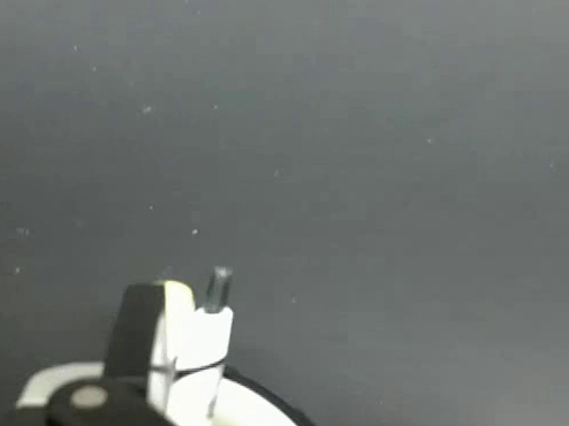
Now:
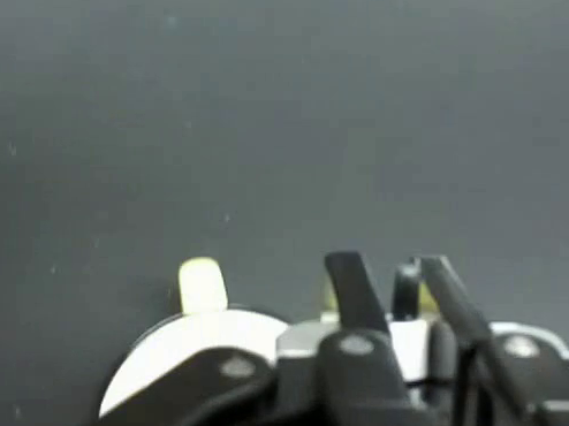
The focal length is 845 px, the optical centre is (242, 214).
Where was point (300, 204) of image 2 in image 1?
[293, 209]
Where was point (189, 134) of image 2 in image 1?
[147, 119]
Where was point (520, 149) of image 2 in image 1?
out of view
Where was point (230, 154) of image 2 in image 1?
[201, 145]
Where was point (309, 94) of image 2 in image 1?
[304, 67]
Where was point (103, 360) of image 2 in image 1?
hidden
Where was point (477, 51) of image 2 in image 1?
[520, 9]
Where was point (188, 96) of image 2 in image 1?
[146, 71]
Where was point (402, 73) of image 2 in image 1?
[425, 38]
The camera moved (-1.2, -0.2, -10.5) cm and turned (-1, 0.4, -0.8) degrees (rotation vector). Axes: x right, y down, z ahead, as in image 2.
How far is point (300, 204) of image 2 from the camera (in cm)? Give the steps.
Match in image 1: (293, 209)
Lens distortion: small
With the camera's turn undone = (293, 209) rotated by (1, -0.4, 0.8) degrees = (287, 195)
Disparity in x = 287 − 300 = -13 px
Pixels from centre = 287 − 242 = 45 px
Depth = (focal length × move right − pixels from centre × move ahead) / disparity = (845 × (-1.2) − 45 × (-10.5)) / (-13) = (-1014 − (-472.5)) / (-13) = -541.5 / (-13) = 41.7 cm
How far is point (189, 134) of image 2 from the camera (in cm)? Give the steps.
Match in image 1: (147, 119)
Lens distortion: small
With the camera's turn undone = (147, 119) rotated by (1, -0.4, 0.8) degrees = (142, 103)
Disparity in x = 142 − 189 = -47 px
Pixels from centre = 142 − 242 = -100 px
Depth = (focal length × move right − pixels from centre × move ahead) / disparity = (845 × (-1.2) − (-100) × (-10.5)) / (-47) = (-1014 − 1050) / (-47) = -2064 / (-47) = 43.9 cm
